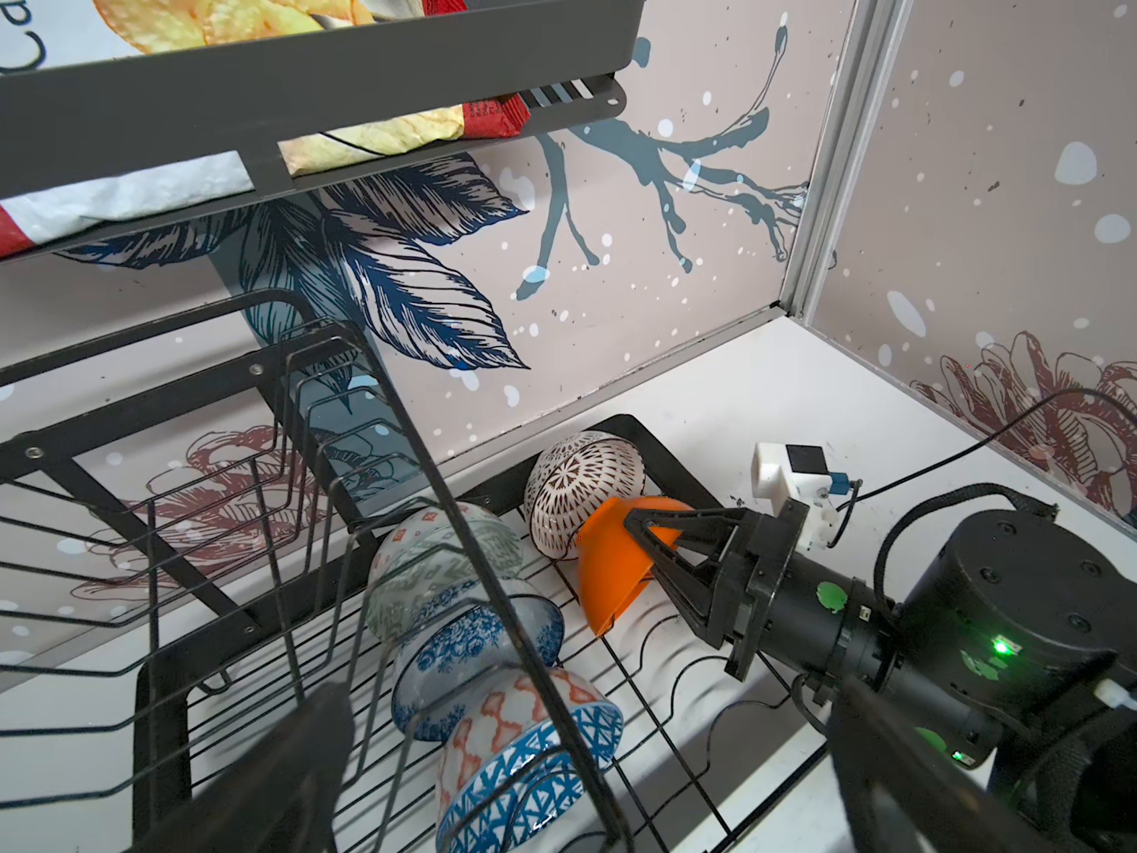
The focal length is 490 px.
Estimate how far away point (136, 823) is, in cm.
27.4
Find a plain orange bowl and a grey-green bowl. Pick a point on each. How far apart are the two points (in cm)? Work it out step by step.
Plain orange bowl: at (606, 580), depth ~ 33.3 cm
Grey-green bowl: at (441, 580), depth ~ 32.4 cm
Gap in the image plane ~ 11.0 cm
Depth gap = 33.3 - 32.4 = 0.9 cm
Distance = sqrt(gap in the image plane**2 + depth gap**2) = sqrt(11.0**2 + 0.9**2) = 11.0 cm
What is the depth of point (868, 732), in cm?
8.0
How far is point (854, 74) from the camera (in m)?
0.542
